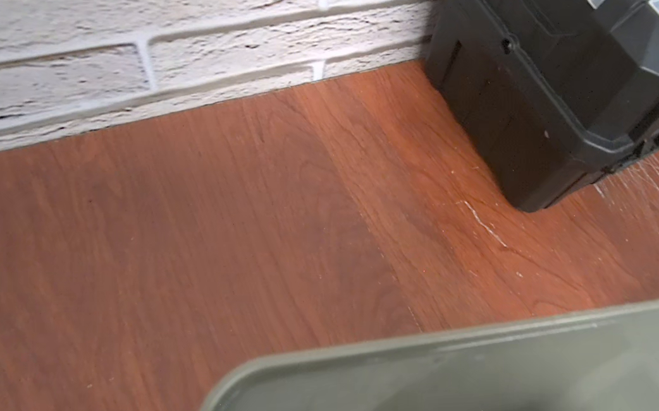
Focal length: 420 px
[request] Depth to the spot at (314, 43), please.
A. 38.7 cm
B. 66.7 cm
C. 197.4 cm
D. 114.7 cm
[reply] A.
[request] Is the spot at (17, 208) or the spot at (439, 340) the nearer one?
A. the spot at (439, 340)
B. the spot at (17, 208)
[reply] A.
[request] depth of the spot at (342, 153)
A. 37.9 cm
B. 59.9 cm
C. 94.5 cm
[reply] A.
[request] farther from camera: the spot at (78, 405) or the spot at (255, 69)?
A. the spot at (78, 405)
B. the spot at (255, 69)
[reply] B.
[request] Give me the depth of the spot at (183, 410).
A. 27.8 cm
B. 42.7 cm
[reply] A.
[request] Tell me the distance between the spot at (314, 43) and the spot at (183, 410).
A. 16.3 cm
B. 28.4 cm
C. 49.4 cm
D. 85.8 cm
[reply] B.
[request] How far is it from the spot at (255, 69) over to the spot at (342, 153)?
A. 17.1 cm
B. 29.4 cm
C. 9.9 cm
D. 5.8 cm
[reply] C.
